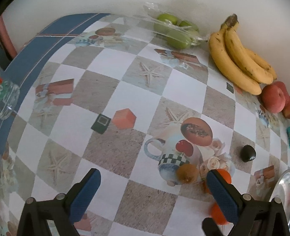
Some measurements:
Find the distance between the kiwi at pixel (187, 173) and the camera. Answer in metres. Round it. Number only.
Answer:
0.13
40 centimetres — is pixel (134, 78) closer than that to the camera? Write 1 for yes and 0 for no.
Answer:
1
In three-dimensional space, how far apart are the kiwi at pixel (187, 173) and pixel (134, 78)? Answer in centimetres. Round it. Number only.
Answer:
15
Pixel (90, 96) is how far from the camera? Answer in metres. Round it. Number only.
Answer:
0.18
